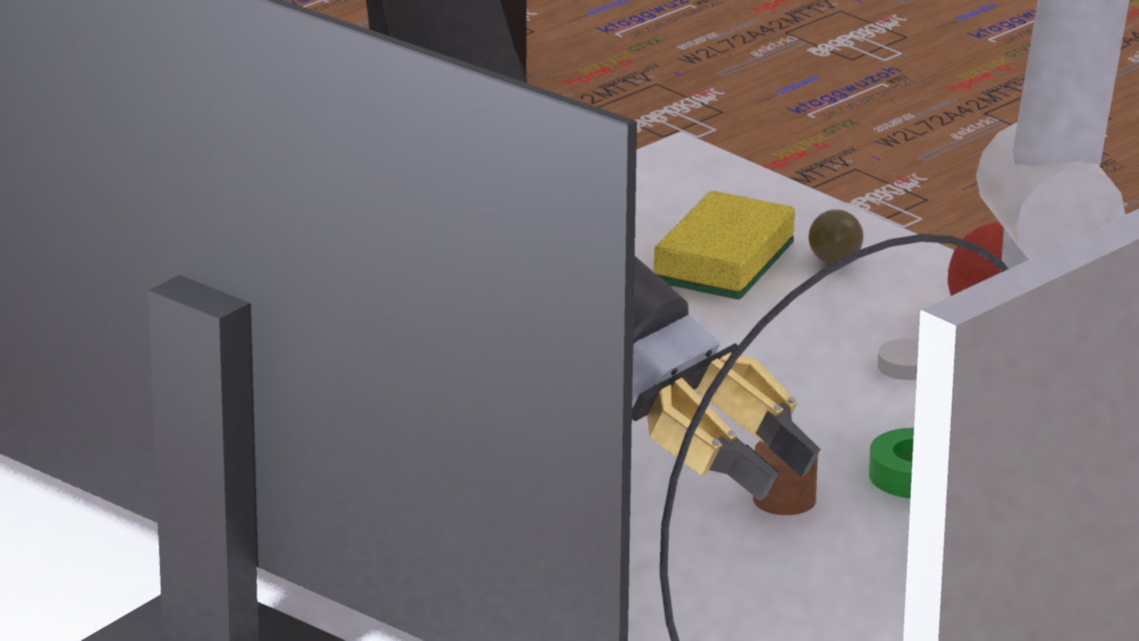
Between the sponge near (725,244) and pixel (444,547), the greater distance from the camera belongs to the sponge near (725,244).
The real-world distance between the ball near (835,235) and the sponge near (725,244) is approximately 0.3 ft.
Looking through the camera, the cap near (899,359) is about 9.8 ft away.
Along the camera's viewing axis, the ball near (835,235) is 10.2 ft out.
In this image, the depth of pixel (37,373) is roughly 8.5 ft.
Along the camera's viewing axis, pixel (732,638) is 8.8 ft out.
